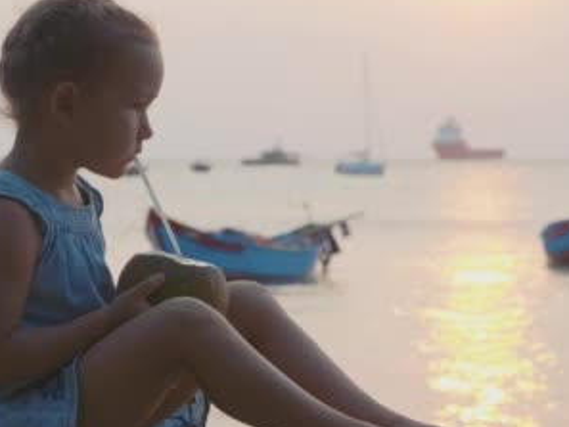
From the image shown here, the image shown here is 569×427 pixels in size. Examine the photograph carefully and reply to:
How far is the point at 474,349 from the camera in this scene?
1857 cm

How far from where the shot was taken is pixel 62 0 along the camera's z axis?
2.34 metres

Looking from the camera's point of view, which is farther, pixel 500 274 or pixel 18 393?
pixel 500 274

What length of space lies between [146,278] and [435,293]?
25066 millimetres

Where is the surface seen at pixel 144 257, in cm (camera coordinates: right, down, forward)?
(-25, 8, 239)

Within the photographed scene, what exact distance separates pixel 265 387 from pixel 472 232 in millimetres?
49234

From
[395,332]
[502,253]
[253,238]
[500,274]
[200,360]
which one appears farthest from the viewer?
[502,253]

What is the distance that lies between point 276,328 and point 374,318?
20.3 meters

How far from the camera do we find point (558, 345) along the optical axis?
1947 cm

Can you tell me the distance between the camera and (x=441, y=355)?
58.8ft

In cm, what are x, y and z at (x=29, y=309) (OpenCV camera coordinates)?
(-44, 17, 232)

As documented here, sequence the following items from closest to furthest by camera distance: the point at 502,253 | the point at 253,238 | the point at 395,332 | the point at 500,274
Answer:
the point at 395,332 < the point at 253,238 < the point at 500,274 < the point at 502,253

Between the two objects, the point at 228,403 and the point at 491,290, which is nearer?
the point at 228,403

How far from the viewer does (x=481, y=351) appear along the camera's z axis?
18.4m

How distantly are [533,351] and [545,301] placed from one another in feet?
23.8

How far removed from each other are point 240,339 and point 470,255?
37.2m

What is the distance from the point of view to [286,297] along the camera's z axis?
2604 centimetres

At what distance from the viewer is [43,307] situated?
7.65 feet

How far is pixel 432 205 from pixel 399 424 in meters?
72.8

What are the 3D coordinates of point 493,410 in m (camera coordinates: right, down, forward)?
(2.10, 1.98, 13.75)

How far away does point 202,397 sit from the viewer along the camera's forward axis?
2.61m

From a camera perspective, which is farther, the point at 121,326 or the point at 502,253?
the point at 502,253

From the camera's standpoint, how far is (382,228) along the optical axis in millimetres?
52305
